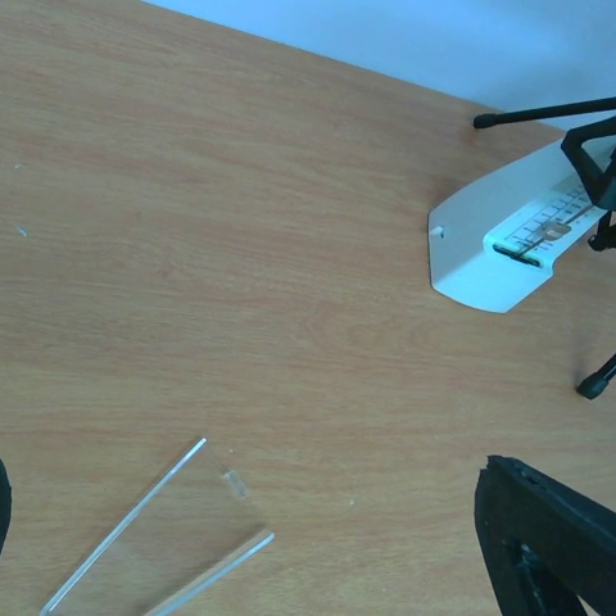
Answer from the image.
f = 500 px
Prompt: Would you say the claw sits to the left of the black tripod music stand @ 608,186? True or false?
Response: true

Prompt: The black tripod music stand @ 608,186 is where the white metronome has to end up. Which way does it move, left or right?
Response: right

